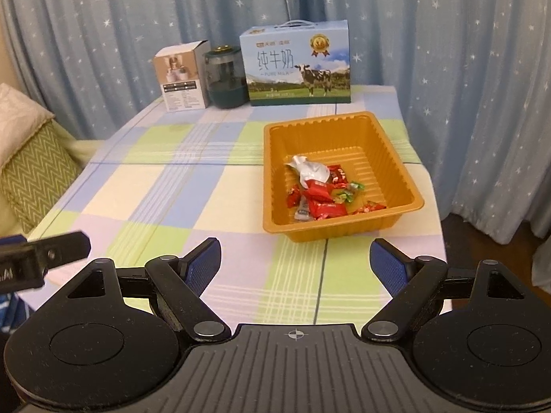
Which sits further from the lens, the dark green jar or the orange tray? the dark green jar
Which sits further from the lens, the white box or the table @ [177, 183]? the white box
The orange tray width? about 219 mm
Looking at this photo, what's the depth of the milk carton? about 731 mm
